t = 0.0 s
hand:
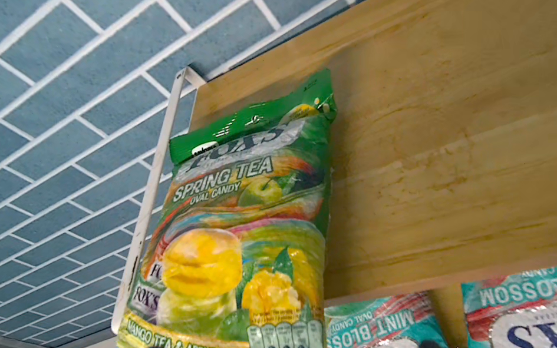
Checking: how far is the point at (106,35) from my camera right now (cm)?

Roughly 33.3 centimetres from the viewpoint.

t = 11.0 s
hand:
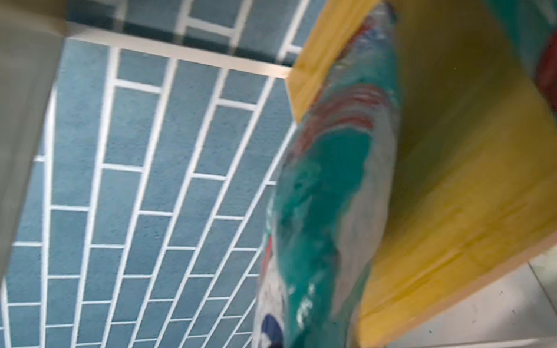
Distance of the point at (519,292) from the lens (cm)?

That's 30.4 centimetres.

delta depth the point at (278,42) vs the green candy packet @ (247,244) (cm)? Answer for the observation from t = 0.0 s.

Roughly 15.2 centimetres.

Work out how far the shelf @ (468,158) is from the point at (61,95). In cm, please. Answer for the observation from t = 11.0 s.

Around 29.7 centimetres, point to point.

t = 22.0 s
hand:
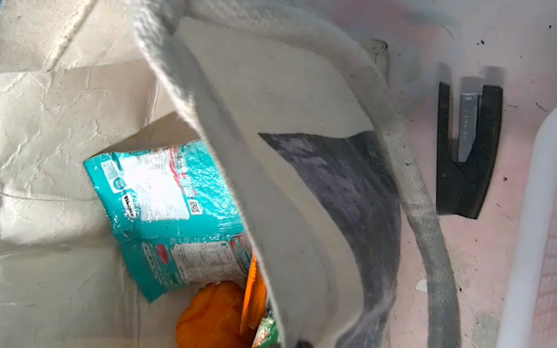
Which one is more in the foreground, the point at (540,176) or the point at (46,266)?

The point at (540,176).

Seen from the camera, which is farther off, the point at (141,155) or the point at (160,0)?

The point at (141,155) is further.

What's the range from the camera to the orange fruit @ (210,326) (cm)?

Estimated at 31.7 centimetres.

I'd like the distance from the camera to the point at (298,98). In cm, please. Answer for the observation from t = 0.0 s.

The point at (298,98) sits about 25.5 centimetres away.

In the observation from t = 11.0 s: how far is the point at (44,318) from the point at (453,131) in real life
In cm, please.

Around 57.8 centimetres.

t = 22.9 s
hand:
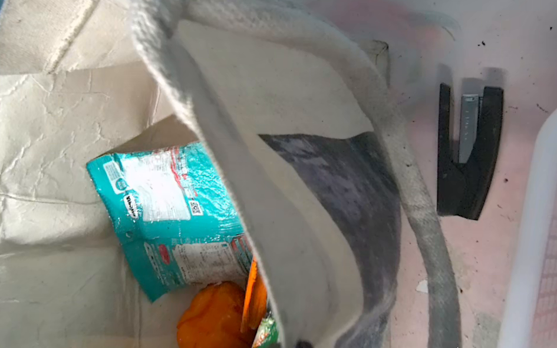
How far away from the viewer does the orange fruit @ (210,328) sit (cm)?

31.5 centimetres from the camera.

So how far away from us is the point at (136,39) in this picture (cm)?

Close to 8.9 centimetres.

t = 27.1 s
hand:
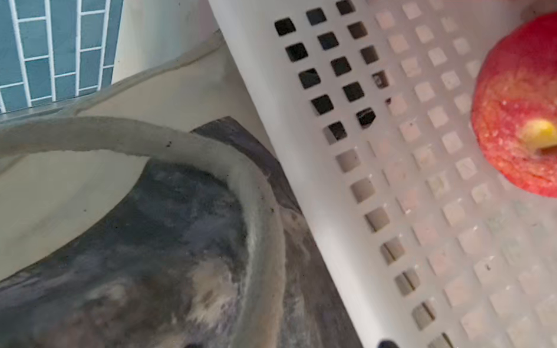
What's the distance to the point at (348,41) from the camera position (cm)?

14.9 centimetres.

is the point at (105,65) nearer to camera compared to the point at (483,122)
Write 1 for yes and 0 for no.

0

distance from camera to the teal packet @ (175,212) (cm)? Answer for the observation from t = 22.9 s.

About 30.4 centimetres.

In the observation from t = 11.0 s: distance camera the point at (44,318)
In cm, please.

Estimated at 55.0 centimetres.

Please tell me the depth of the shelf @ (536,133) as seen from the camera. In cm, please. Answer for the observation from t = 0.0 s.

18.1 centimetres.

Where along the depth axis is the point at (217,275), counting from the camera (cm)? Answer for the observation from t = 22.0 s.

That's 33.0 centimetres.

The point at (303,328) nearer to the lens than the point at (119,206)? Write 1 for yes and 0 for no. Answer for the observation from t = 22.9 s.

1

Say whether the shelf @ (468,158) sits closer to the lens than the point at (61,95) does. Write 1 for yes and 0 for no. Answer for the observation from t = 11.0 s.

1

